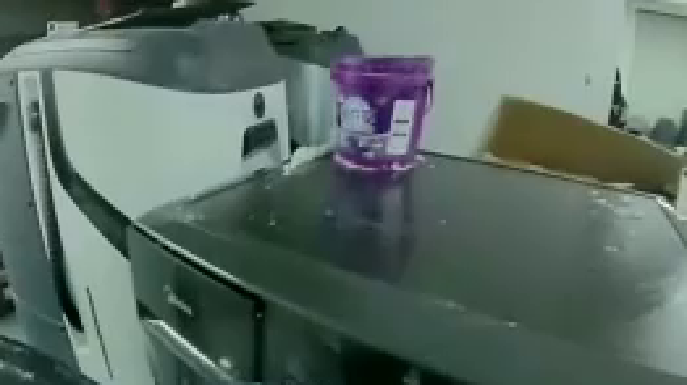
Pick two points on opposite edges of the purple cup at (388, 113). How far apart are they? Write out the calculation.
Actual size ≈ 13.6 cm
Opposite edges: (336, 113), (426, 113)
Apparent size = 426 - 336 = 90 px
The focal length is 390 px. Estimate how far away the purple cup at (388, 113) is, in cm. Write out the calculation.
Depth = focal length * actual size / apparent size = 390 * 13.6 / 90 = 58.9 cm
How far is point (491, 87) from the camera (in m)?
1.416
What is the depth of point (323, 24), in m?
1.664
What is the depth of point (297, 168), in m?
0.604
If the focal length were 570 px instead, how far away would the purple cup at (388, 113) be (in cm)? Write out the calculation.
Depth = focal length * actual size / apparent size = 570 * 13.6 / 90 = 86.1 cm
